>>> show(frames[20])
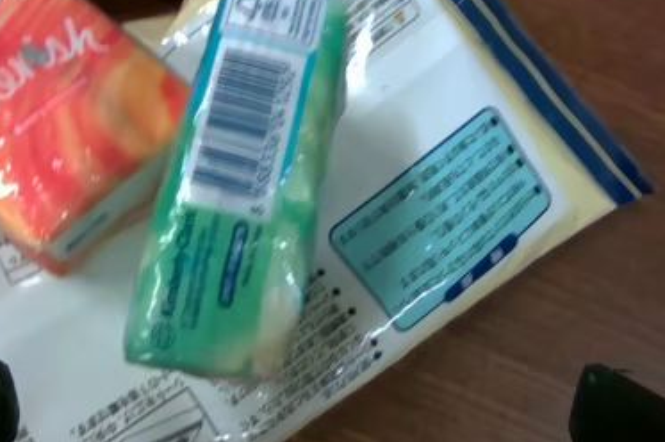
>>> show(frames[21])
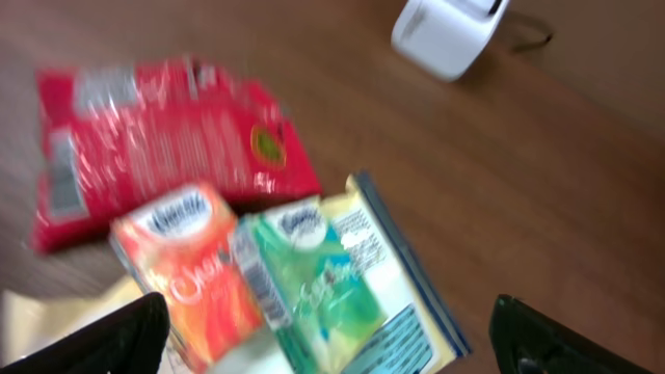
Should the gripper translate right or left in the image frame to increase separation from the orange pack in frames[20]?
Right.
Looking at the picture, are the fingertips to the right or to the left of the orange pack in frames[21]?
Right.
